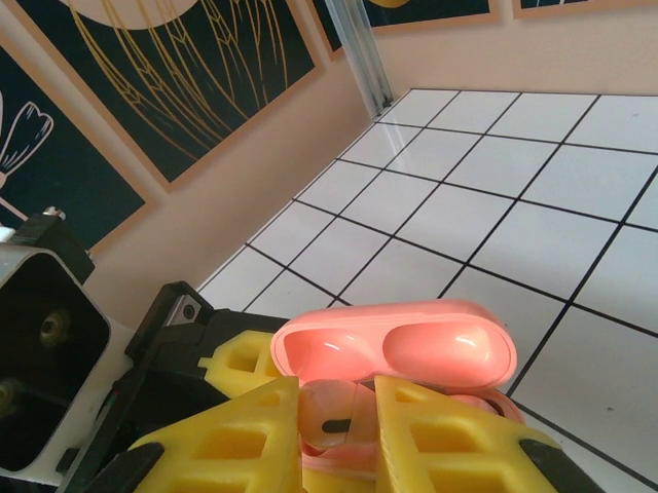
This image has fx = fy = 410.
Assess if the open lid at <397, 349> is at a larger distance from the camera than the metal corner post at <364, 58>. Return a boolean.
false

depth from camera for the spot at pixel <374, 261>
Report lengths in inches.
Roughly 18.3 inches from the viewpoint.

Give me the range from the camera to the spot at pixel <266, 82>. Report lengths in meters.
The camera is 0.628 meters from the spot at pixel <266, 82>.

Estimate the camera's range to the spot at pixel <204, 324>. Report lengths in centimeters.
Depth: 16.8 centimeters.

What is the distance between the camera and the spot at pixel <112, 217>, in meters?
I'd estimate 0.543 meters.

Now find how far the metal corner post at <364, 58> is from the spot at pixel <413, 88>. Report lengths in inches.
It comes to 4.0 inches.

